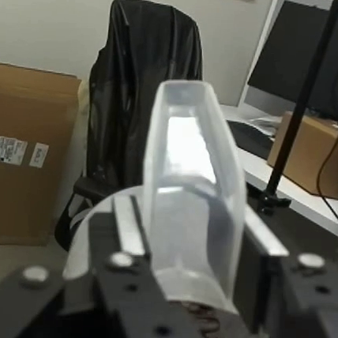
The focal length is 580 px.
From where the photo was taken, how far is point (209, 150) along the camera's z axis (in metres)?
0.178

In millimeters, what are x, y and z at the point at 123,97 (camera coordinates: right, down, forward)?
(-136, -211, 1707)

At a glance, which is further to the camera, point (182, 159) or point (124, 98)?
point (124, 98)

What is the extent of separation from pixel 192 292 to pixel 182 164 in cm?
3.8

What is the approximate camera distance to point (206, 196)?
16.6 cm

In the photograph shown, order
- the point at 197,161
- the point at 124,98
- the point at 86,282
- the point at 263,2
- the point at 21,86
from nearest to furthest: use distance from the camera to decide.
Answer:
the point at 86,282
the point at 197,161
the point at 124,98
the point at 21,86
the point at 263,2

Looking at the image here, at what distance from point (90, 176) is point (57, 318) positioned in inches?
63.52

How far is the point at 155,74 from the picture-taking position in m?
1.763

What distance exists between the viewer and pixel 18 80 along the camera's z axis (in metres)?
2.261

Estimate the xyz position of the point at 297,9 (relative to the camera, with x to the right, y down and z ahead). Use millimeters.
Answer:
(532, -678, 2601)

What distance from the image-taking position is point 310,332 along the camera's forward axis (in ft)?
0.343

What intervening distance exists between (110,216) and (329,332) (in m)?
0.068

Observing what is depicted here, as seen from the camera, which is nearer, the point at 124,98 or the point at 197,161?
the point at 197,161

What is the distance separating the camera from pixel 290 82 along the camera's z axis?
253.7 centimetres

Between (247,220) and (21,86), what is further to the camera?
(21,86)

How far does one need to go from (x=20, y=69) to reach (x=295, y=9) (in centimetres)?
121.0

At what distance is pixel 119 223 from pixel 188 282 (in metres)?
0.025

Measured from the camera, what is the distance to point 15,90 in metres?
2.266

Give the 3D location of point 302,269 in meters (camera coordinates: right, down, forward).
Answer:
(0.027, 0.021, 0.129)

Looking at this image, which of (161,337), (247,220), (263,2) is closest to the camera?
(161,337)

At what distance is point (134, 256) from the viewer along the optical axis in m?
0.128

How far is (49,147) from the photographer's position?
2.406 m
